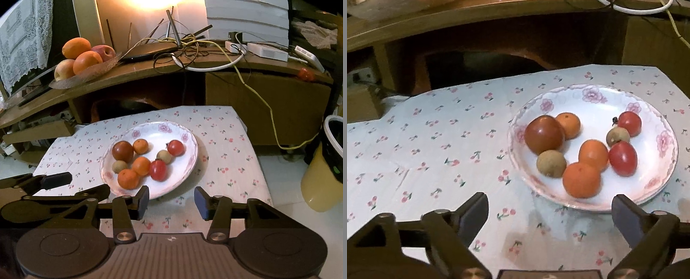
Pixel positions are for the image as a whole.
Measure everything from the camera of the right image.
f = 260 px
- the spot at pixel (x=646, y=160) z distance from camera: 25.1 centimeters.
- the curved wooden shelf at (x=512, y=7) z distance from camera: 32.1 centimeters.
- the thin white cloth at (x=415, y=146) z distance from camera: 30.9 centimeters.
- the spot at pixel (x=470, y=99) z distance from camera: 36.9 centimeters.
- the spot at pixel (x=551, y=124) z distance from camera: 25.5 centimeters.
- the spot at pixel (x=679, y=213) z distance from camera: 20.8 centimeters.
